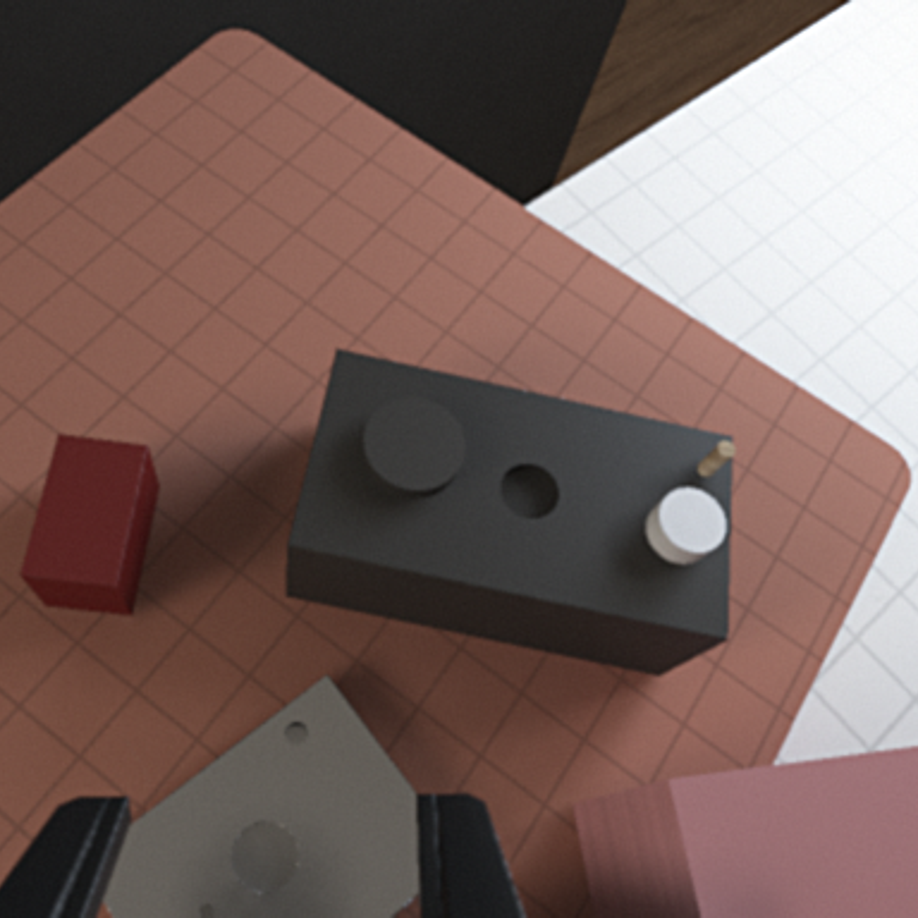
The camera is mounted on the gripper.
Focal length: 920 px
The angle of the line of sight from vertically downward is 27°.
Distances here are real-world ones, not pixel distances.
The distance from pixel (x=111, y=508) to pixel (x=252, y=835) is 5 inches.
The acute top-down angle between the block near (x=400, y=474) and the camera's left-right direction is 9°.
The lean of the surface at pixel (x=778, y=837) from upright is 90°.
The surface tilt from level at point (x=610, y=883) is 90°.
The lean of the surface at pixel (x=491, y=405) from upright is 90°.
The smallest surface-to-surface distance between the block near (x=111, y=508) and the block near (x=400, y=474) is 2 inches.
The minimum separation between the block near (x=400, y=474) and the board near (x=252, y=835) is 1 inch.
